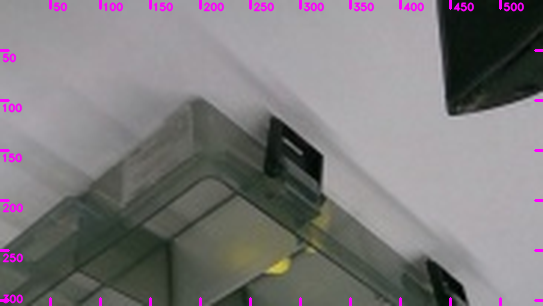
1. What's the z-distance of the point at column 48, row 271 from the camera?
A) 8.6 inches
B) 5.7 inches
A)
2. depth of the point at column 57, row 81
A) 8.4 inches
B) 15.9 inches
A)
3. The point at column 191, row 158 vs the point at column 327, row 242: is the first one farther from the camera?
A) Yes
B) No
B)
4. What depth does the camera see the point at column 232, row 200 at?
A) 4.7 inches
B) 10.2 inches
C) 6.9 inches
B)
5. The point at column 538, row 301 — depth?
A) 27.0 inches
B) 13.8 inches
B)
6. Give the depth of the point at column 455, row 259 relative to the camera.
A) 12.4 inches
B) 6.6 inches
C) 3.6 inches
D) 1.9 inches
A)
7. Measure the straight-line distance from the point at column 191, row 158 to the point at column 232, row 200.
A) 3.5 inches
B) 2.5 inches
B)
